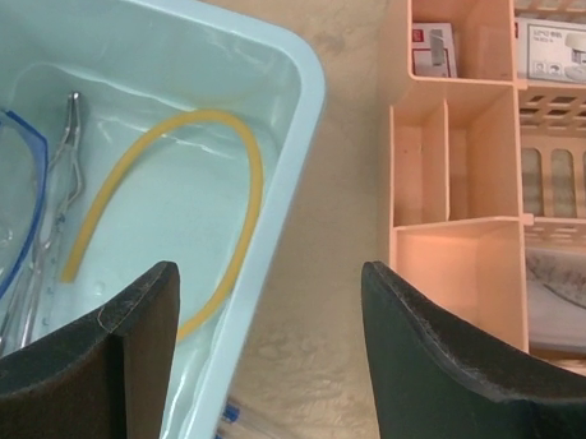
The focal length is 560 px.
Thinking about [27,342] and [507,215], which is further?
[27,342]

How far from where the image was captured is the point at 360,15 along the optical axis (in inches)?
16.65

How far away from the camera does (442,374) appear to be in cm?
7.9

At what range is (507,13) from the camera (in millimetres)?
335

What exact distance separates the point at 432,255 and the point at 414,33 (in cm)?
16.2

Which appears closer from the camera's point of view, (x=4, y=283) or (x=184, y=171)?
(x=4, y=283)

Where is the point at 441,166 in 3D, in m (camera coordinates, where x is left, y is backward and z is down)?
(-0.092, -0.349, -0.033)

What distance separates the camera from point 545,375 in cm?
7.5

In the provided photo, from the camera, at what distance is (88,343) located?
0.088 meters

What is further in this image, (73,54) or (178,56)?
(73,54)

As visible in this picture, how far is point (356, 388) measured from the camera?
1.223 feet

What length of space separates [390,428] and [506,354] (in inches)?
1.46

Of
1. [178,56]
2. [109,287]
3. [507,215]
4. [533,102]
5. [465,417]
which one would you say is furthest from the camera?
[109,287]

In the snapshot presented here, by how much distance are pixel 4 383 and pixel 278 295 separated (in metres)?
0.315

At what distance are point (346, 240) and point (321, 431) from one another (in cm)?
12.9

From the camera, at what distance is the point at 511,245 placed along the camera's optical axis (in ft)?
1.037

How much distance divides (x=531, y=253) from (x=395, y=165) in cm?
11.1

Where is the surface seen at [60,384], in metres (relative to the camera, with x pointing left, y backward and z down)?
(0.029, -0.069, 0.021)

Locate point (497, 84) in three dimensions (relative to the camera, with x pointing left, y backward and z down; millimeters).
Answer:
(-118, -323, -78)

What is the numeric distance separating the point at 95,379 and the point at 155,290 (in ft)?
0.132

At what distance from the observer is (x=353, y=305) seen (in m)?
0.383

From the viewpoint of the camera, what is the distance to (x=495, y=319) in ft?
1.092

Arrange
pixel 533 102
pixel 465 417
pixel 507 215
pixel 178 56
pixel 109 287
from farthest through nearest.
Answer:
pixel 109 287
pixel 533 102
pixel 507 215
pixel 178 56
pixel 465 417
